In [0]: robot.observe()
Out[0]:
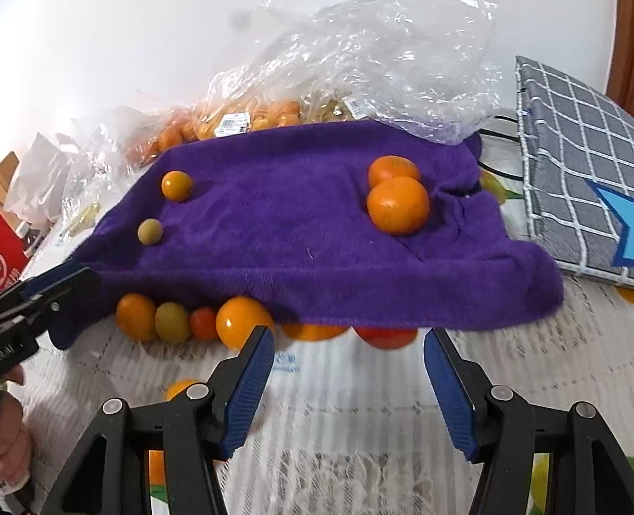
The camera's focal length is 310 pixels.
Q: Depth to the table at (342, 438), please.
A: 5.1 inches.
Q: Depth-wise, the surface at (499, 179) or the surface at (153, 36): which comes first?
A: The surface at (499, 179).
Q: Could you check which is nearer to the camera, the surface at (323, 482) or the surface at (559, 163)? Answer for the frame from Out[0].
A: The surface at (323, 482).
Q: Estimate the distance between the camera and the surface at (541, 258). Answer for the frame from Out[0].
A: 5.5 inches.
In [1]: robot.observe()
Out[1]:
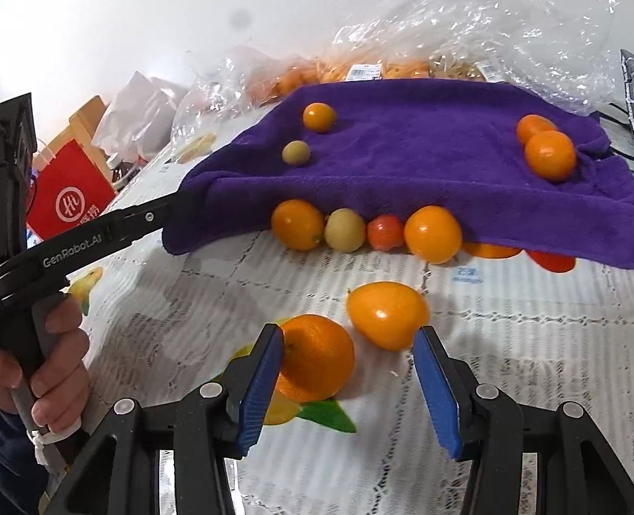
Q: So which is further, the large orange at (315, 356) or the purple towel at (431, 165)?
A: The purple towel.
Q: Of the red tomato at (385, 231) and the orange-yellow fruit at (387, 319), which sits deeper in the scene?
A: The red tomato.
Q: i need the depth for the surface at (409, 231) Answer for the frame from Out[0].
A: 7.8 inches.
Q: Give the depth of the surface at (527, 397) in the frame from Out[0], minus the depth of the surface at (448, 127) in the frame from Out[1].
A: -5.5 inches.
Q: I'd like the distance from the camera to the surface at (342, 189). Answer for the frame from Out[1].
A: 7.2 inches.
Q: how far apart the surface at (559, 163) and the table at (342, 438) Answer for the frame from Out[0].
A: 11.3 inches.
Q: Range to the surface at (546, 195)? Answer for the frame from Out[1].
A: 5.2 inches.
